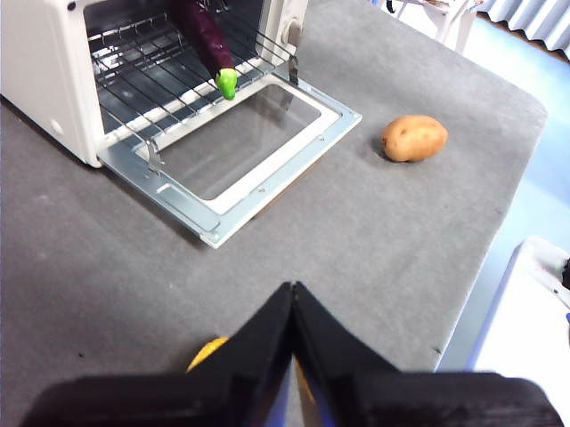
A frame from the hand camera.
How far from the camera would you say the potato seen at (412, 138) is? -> Approximately 539 mm
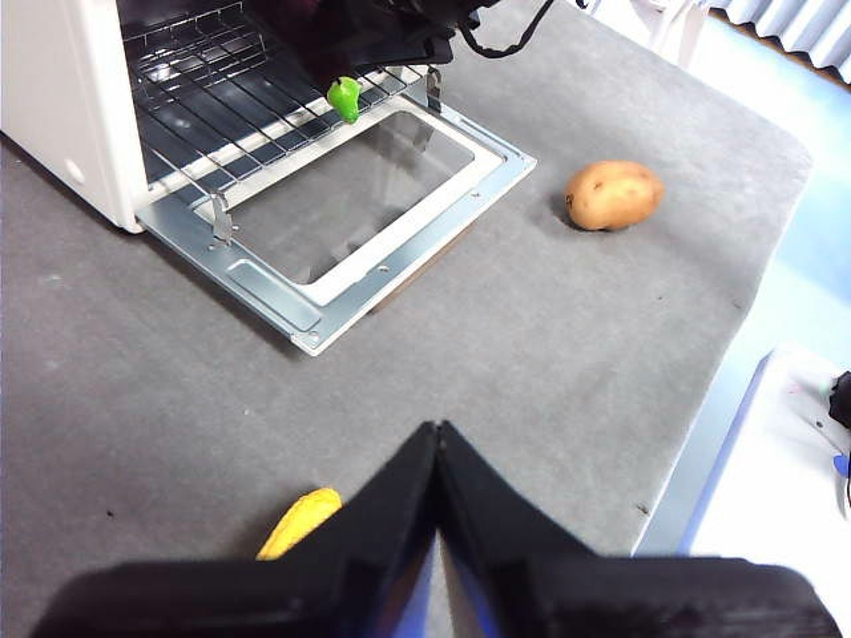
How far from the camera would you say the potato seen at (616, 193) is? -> Approximately 537 mm
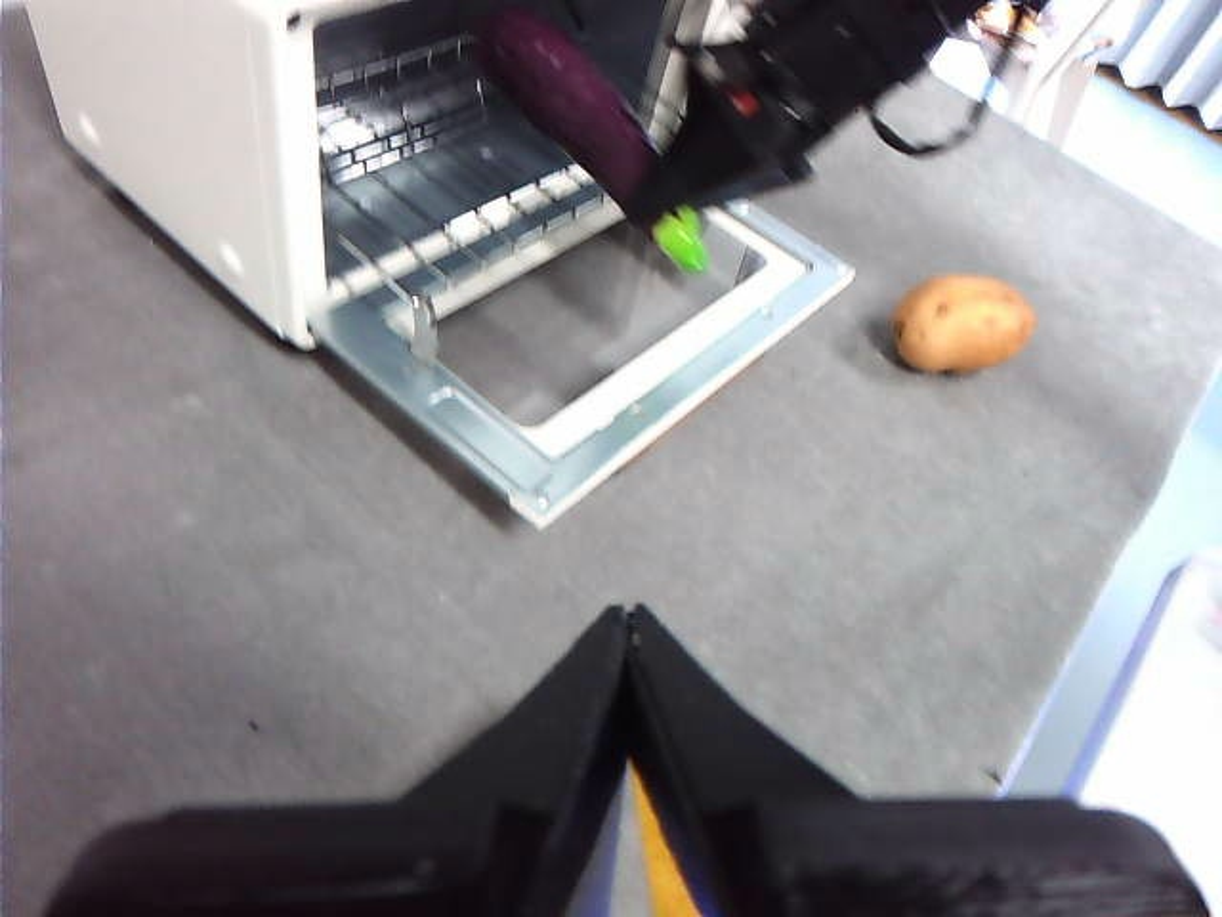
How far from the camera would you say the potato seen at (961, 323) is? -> Approximately 541 mm
